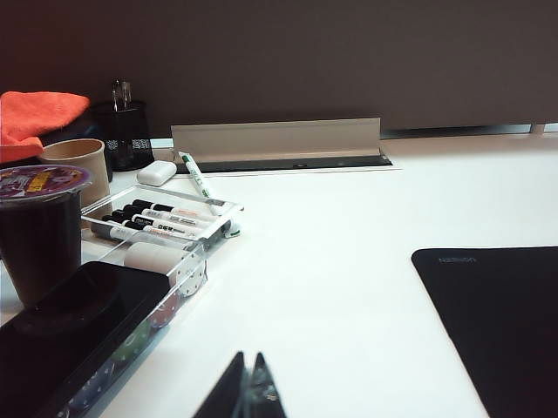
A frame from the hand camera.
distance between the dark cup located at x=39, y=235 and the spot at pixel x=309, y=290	8.9in
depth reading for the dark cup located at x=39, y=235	12.0in
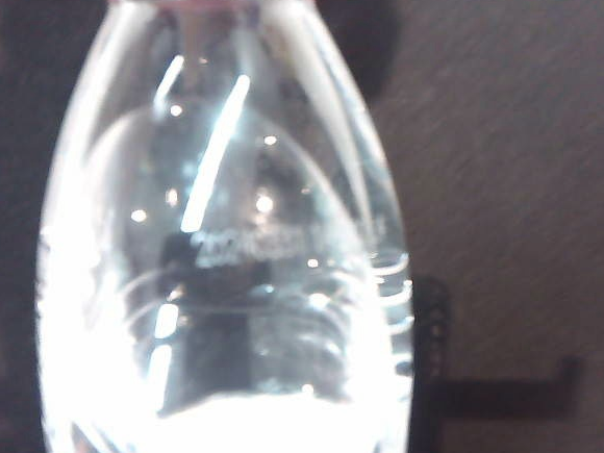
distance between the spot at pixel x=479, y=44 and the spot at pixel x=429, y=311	2.5in
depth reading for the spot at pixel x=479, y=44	4.1in
